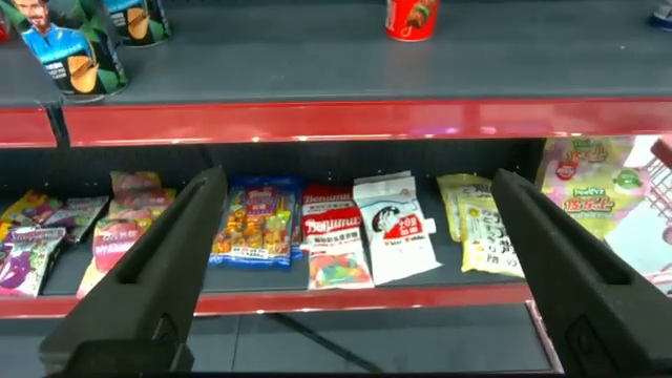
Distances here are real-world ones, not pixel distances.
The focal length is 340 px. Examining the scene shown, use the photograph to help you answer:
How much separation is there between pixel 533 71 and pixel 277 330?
2.926 ft

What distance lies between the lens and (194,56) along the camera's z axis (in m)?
0.43

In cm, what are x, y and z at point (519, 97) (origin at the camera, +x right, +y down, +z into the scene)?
(19.0, -10.4, 35.3)

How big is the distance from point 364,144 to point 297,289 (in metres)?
0.34

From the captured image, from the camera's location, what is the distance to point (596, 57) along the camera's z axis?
1.347ft

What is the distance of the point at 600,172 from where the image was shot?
2.009 feet

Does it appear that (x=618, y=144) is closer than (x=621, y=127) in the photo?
No

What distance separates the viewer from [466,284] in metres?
0.67

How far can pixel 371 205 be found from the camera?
72.9 centimetres

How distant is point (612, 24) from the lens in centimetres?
49.7

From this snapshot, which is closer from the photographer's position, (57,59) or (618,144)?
(57,59)

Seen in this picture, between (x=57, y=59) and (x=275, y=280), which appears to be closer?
(x=57, y=59)

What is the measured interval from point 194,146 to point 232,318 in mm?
530

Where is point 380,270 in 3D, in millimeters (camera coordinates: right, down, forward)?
(88, 143, 668)

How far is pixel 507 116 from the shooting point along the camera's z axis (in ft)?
1.17

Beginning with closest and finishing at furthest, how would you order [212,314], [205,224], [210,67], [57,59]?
1. [205,224]
2. [57,59]
3. [210,67]
4. [212,314]

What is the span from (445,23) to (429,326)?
815 millimetres

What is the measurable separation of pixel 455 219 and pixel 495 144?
0.666ft

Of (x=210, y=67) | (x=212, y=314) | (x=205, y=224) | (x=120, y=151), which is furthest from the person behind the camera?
(x=120, y=151)

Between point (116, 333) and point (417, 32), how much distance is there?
471mm

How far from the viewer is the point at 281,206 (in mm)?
749

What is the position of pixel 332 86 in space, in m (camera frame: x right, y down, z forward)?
(-0.003, -0.118, 0.367)

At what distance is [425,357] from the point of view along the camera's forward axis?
0.95 metres
